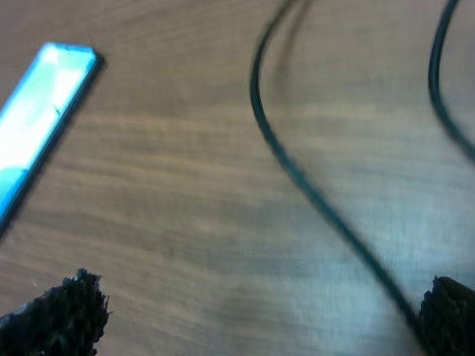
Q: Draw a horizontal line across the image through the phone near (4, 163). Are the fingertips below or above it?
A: below
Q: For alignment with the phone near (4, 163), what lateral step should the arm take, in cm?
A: 19.7 centimeters left
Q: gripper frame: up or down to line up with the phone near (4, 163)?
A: down
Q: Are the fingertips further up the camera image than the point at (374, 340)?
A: yes
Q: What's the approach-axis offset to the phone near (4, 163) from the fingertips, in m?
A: ~0.147 meters
